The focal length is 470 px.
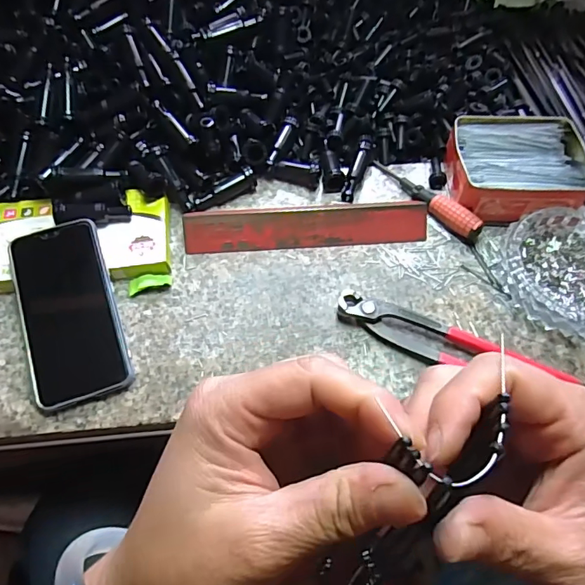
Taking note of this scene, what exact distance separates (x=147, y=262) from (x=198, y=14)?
0.293 metres

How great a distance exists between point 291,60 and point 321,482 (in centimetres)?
48.7

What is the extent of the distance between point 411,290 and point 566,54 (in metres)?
0.388

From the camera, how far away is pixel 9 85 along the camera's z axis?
0.483 m

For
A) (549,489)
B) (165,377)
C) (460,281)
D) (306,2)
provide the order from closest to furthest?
(549,489) < (165,377) < (460,281) < (306,2)

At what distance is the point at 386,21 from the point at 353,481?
59.6cm

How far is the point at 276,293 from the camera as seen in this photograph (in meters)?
0.430

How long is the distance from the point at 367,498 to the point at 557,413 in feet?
0.236

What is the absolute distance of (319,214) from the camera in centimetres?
44.6

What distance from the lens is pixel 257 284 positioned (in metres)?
0.435

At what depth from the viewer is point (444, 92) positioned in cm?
51.1

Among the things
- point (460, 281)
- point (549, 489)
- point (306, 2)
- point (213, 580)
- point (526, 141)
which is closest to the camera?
point (213, 580)

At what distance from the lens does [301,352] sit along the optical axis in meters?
0.402

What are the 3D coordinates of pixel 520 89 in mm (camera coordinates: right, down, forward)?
(270, -240, 555)

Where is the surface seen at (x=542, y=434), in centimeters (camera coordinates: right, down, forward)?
(8.6, 4.9, 16.2)

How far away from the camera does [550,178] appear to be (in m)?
0.455

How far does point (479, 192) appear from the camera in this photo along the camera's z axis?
446 millimetres

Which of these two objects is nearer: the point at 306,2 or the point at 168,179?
the point at 168,179

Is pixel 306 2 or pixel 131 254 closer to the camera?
pixel 131 254

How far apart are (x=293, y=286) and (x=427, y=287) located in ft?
0.408

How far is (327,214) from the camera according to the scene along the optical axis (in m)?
0.447

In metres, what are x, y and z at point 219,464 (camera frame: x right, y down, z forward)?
(-0.023, 0.055, 0.151)

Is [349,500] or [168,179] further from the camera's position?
[168,179]
